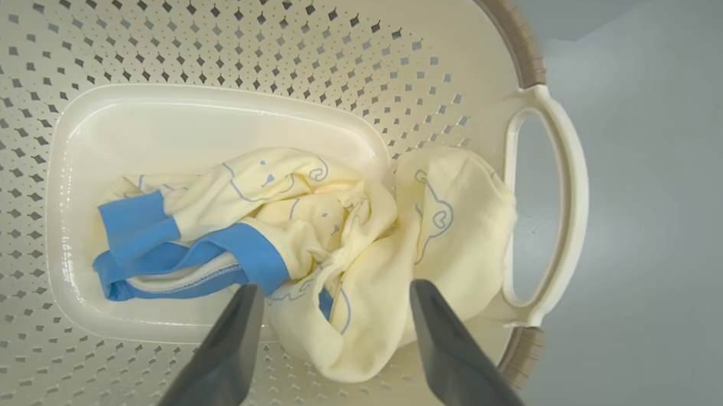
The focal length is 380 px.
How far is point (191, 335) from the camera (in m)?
0.234
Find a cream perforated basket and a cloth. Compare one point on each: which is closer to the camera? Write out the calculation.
Cream perforated basket: at (4, 381), depth ≈ 16.2 cm
Cloth: at (278, 222), depth ≈ 21.1 cm
Depths: 16.2 < 21.1
Closer: cream perforated basket
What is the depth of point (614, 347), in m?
0.333
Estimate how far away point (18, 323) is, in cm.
17.9
